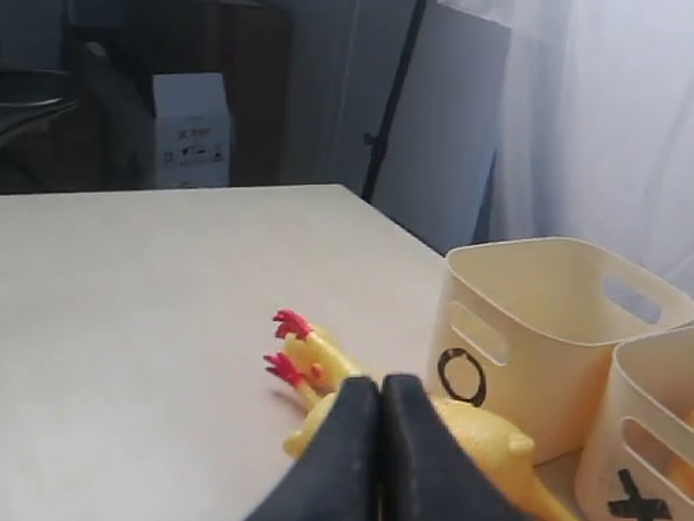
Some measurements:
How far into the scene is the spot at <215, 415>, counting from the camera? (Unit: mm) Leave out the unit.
600

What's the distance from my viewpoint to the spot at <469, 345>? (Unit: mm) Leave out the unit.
612

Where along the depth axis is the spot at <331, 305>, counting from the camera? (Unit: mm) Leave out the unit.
808

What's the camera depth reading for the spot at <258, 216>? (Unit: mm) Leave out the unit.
1008

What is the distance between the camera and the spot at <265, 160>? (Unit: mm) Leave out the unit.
2163

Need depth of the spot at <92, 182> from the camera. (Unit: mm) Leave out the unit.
1904

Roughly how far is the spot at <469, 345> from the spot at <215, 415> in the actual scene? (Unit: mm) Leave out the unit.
234

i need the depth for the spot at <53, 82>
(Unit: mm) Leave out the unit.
1931

